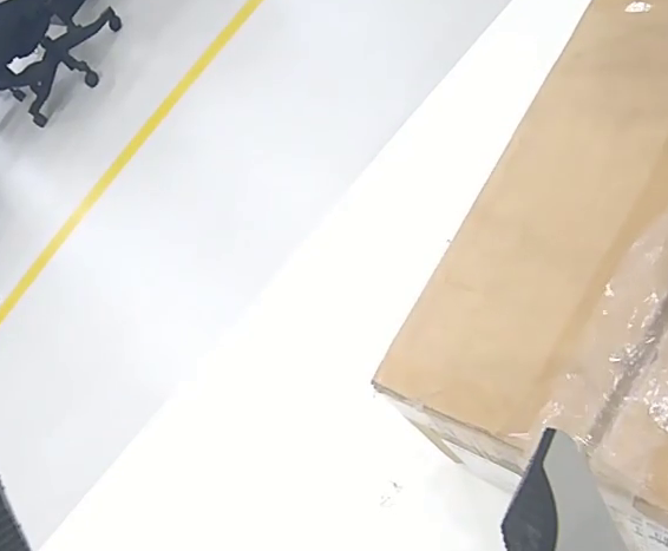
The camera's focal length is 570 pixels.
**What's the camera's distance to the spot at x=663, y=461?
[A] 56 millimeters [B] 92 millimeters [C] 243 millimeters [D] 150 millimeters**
C

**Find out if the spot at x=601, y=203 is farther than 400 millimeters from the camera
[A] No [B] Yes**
A

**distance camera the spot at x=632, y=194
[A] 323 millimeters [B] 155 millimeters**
A

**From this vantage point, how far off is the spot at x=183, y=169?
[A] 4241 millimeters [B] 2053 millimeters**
B

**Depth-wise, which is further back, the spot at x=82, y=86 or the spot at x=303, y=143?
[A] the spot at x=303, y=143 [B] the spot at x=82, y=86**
B

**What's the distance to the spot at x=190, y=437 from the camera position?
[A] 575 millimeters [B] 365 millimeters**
A

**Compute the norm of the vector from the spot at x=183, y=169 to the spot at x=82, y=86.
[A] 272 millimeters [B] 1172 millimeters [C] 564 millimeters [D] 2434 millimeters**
B

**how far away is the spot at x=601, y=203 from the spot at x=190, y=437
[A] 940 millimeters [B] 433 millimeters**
B

